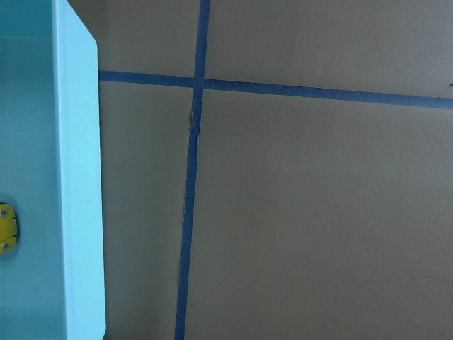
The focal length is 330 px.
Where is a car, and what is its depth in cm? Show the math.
Location: (8, 221)
Endpoints: (8, 205), (8, 251)
Size in the image = 251 - 205 = 46 px
Physical size ≈ 4.5 cm
Distance from the camera = focal length × physical size / size in the image = 330 × 4.5 / 46 = 32.3 cm
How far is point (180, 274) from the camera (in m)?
0.34
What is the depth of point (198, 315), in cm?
34.2
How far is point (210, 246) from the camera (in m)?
0.34
